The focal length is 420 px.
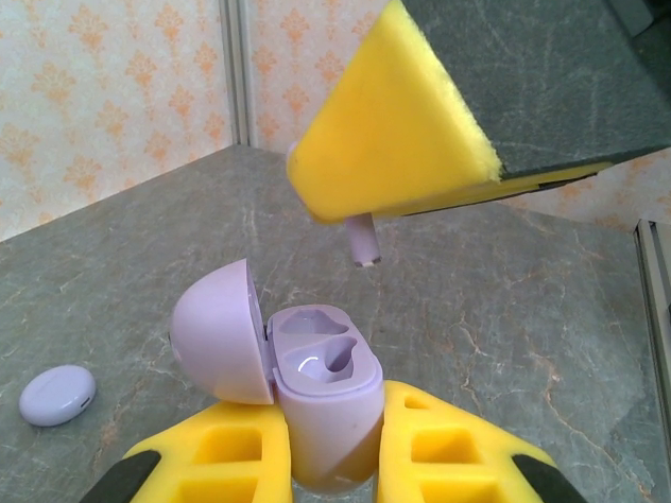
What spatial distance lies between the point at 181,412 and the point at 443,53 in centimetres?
32.3

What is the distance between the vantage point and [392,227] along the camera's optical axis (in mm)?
573

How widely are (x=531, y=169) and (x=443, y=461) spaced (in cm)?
5.1

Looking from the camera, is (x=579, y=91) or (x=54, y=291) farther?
(x=54, y=291)

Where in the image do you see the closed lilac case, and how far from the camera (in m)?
(58, 395), 0.302 m

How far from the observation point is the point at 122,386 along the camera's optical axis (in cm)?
33.4

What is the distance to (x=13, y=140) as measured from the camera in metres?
0.52

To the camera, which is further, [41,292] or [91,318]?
[41,292]

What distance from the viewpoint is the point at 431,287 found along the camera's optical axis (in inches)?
18.20

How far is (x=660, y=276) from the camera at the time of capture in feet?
1.62

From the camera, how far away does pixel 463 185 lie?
71 millimetres

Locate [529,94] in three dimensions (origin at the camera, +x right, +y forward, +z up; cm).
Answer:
(3.2, 6.9, 2.6)

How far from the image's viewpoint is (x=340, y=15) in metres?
0.69

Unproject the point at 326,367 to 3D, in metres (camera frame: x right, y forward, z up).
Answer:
(-0.002, 0.083, -0.023)

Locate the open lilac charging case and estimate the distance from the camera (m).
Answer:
(326, 406), 0.069 m

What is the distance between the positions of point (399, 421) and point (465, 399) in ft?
0.97

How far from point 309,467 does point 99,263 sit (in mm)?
485

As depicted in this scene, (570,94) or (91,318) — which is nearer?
(570,94)

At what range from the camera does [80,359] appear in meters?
0.36

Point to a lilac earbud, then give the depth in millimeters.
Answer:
(363, 240), 95 millimeters
